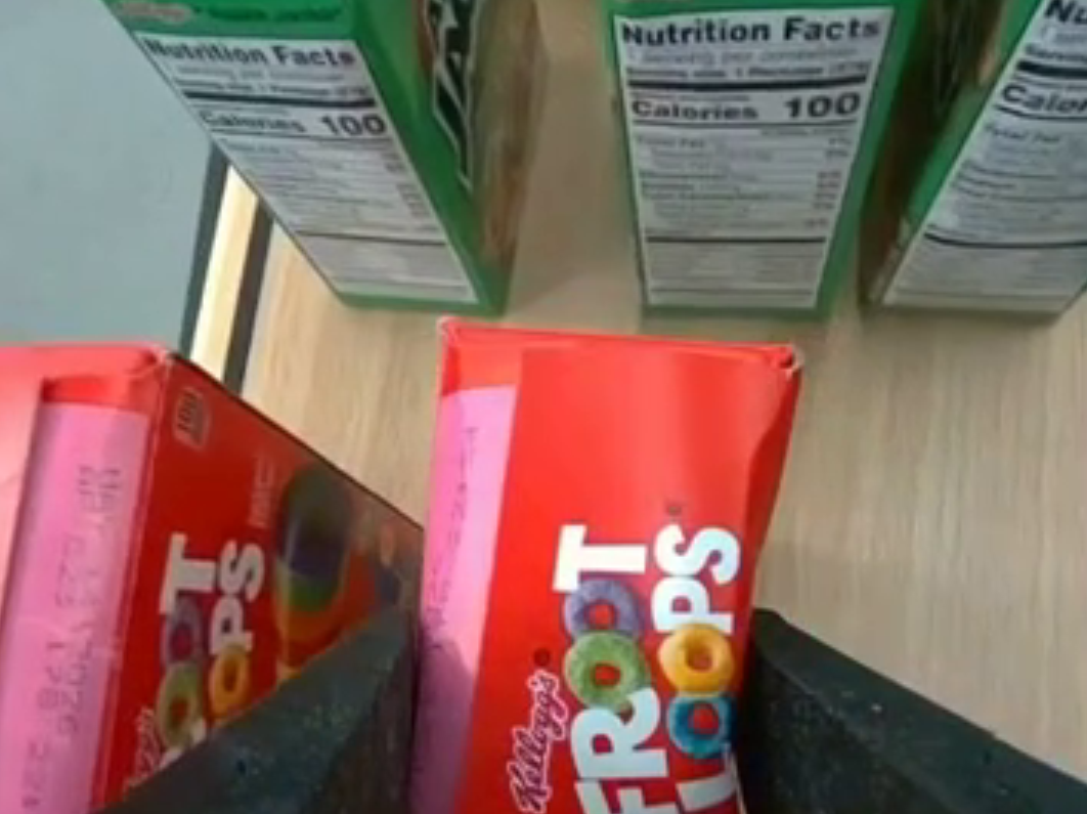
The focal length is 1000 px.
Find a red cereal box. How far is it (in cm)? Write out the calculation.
Pixel: (612, 434)
Edge pixels: (423, 667), (736, 691)
Size in the image = √((736 − 423)² + (691 − 667)²) = 314 px
Actual size ≈ 2.9 cm
Depth = focal length × actual size / size in the image = 1000 × 2.9 / 314 = 9.2 cm
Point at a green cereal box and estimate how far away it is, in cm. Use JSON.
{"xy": [339, 35], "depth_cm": 13.9}
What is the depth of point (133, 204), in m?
1.319
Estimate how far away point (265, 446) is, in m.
0.141
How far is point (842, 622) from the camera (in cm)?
20.7
